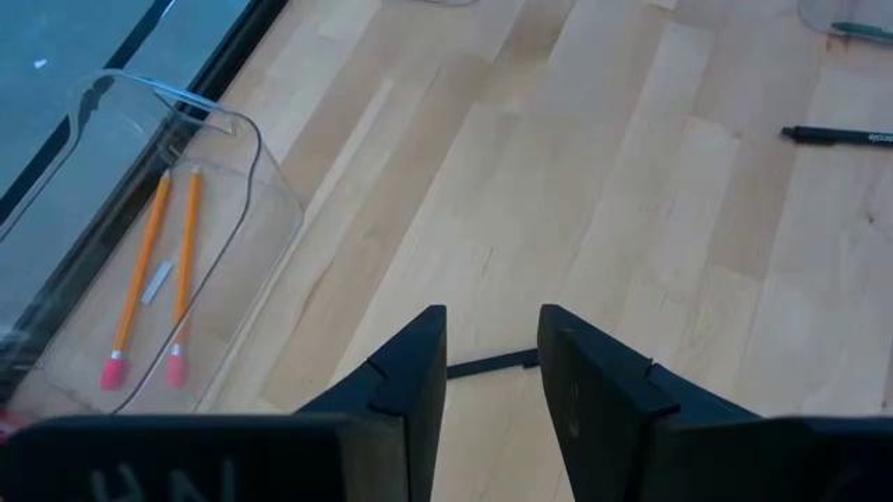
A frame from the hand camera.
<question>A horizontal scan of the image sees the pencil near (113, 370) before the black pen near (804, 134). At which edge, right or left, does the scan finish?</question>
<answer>right</answer>
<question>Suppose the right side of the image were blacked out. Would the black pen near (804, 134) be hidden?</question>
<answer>yes</answer>
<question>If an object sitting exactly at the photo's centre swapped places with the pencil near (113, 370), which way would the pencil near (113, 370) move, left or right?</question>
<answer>right</answer>
